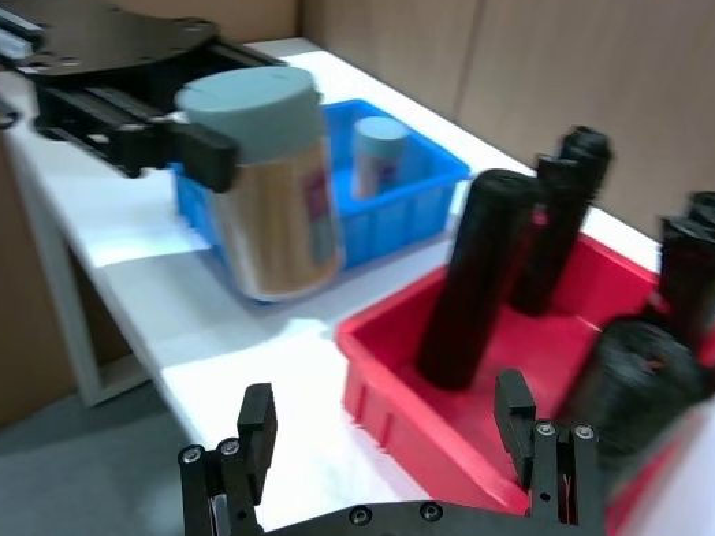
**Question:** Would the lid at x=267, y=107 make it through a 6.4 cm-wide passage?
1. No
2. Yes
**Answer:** 2

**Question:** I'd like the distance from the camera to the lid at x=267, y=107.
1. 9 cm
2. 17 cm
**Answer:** 2

